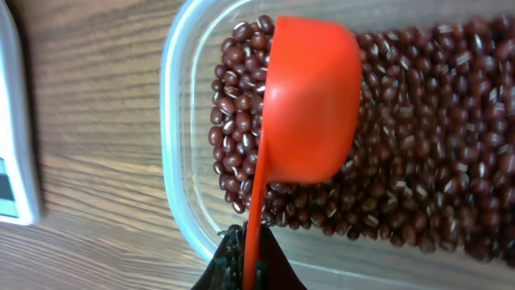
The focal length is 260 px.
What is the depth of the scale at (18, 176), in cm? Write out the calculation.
Physical span ~ 15.2 cm
Edge pixels: (19, 41), (19, 224)
Apparent span = 224 - 41 = 183 px
Depth = focal length * physical span / apparent span = 260 * 15.2 / 183 = 21.6 cm
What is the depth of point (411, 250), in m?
0.15
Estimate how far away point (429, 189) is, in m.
0.11
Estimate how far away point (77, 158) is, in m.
0.21
